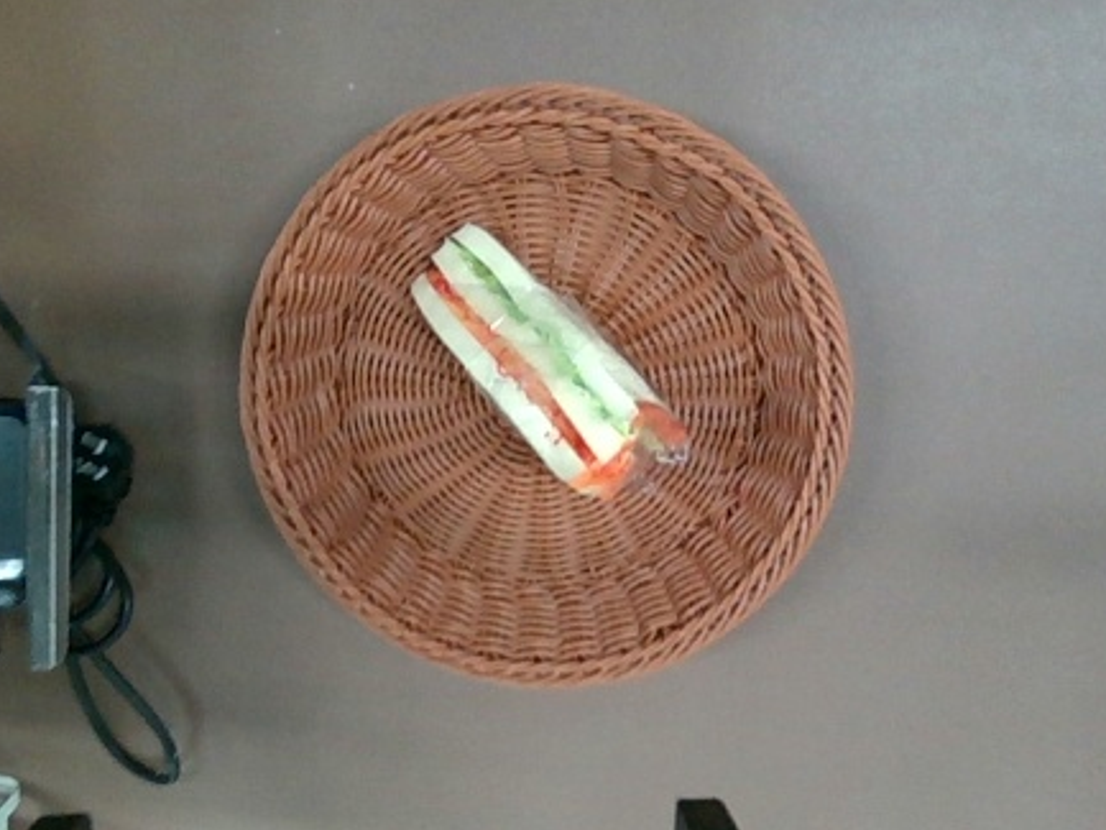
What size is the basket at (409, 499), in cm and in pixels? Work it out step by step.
Actual size ≈ 29.0 cm
Edge pixels: (241, 384), (851, 384)
Apparent size = 851 − 241 = 610 px
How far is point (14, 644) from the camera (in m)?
0.61
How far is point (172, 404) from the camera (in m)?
0.55
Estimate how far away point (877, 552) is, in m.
0.54
